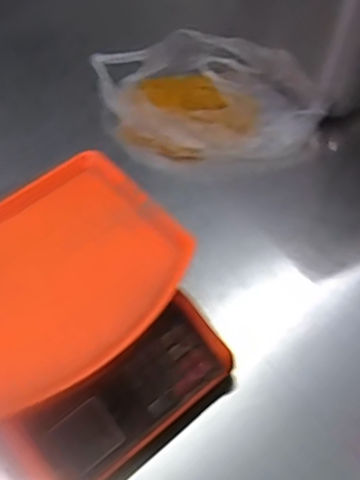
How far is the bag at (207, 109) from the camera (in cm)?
83.0
